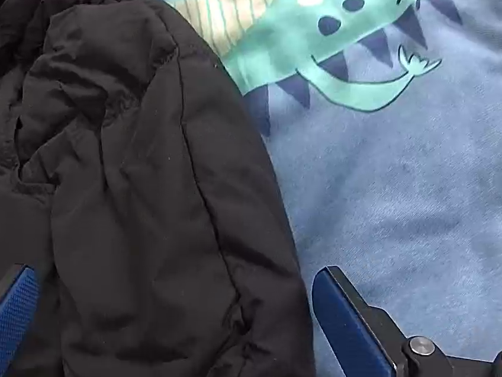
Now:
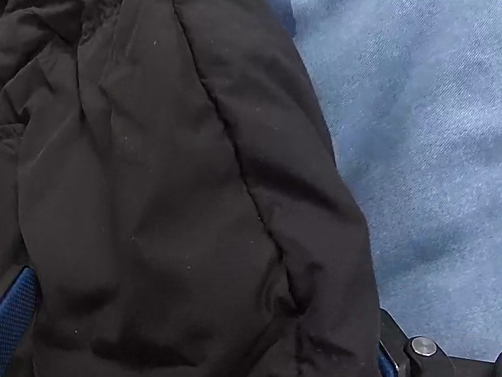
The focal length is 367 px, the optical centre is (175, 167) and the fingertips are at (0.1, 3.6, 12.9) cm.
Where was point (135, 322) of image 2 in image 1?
[150, 335]
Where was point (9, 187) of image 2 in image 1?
[42, 236]
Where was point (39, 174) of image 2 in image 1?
[71, 230]
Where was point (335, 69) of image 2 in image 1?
[295, 165]
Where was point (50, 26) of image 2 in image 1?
[76, 105]
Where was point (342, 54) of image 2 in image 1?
[302, 154]
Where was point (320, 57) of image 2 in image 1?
[285, 155]
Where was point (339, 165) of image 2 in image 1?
[293, 236]
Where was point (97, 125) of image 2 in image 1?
[120, 199]
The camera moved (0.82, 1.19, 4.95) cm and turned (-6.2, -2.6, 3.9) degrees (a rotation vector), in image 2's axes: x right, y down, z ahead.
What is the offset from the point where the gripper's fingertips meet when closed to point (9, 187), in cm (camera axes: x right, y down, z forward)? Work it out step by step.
In image 1: (42, 236)
Lens distortion: large, but it mostly cancels out here
Corrected for the turn = (42, 236) rotated by (6.2, 2.6, -3.9) degrees = (66, 203)
Parallax in x = 66 - 9 = 57 px
Pixels from centre = 66 - 175 = -109 px
Depth = (focal length * move right - pixels from centre * move ahead) / parallax = (367 * 0.82 - (-109) * 4.95) / 57 = (300.94 - (-539.55)) / 57 = 840.49 / 57 = 14.7 cm
Right of the camera ~ -7.2 cm
Down from the camera ~ 0.9 cm
From the fingertips = (right, down, depth) - fingertips = (-7.2, 0.9, 14.7) - (0.1, 3.6, 12.9) = (-7.3, -2.7, 1.8) cm
Is that point where the fingertips would close? no
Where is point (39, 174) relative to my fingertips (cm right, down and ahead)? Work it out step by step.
In image 1: (71, 230)
Lens distortion: small
Corrected for the turn = (71, 230) rotated by (6.2, 2.6, -3.9) degrees = (93, 195)
Parallax in x = 93 - 39 = 54 px
Pixels from centre = 93 - 175 = -82 px
Depth = (focal length * move right - pixels from centre * move ahead) / parallax = (367 * 0.82 - (-82) * 4.95) / 54 = (300.94 - (-405.9)) / 54 = 706.84 / 54 = 13.1 cm
Right of the camera ~ -5.1 cm
Down from the camera ~ 0.3 cm
From the fingertips = (right, down, depth) - fingertips = (-5.1, 0.3, 13.1) - (0.1, 3.6, 12.9) = (-5.2, -3.3, 0.2) cm
Is that point where the fingertips would close? no
